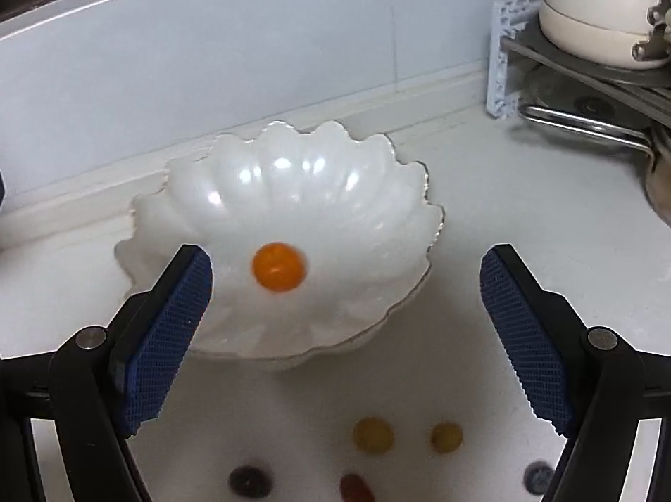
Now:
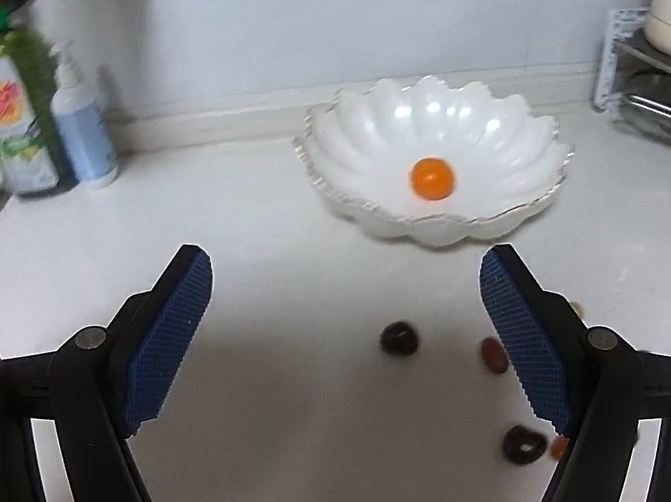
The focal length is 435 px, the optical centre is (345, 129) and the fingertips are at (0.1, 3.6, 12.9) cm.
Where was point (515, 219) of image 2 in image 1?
[378, 311]
